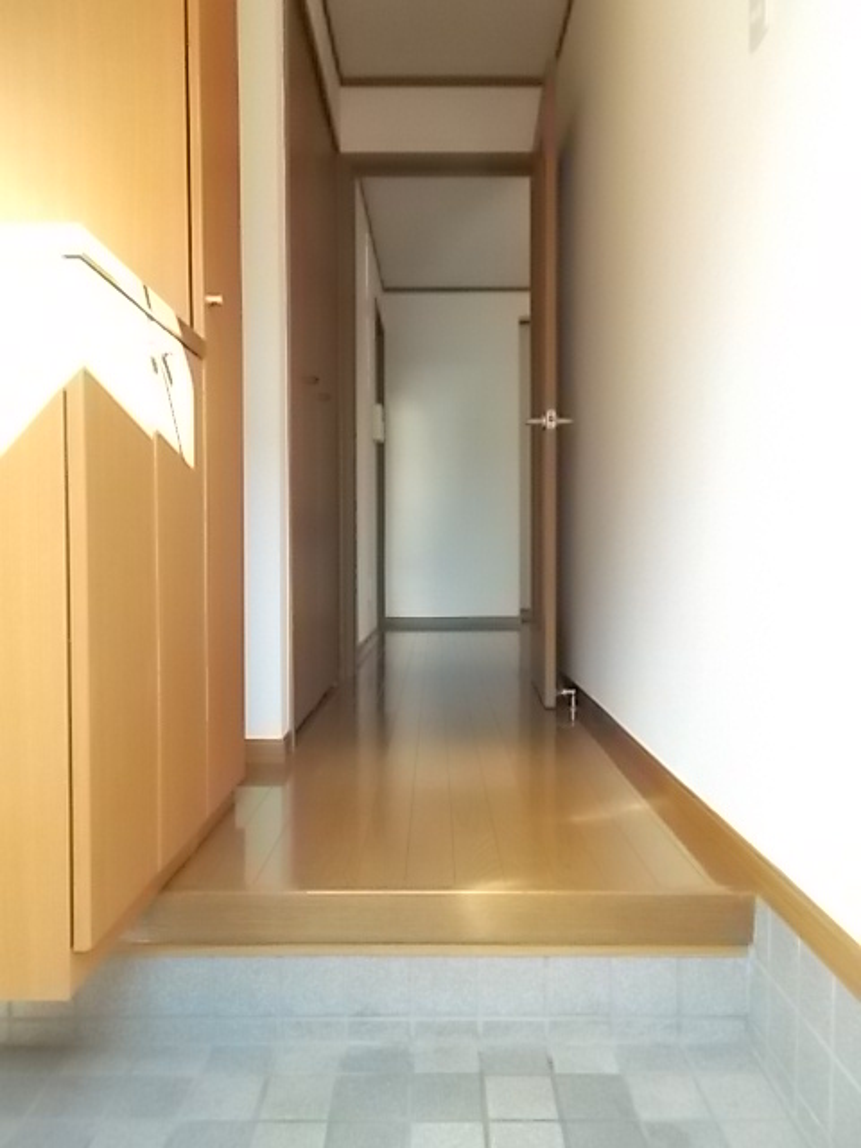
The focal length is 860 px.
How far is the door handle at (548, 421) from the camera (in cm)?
279.0
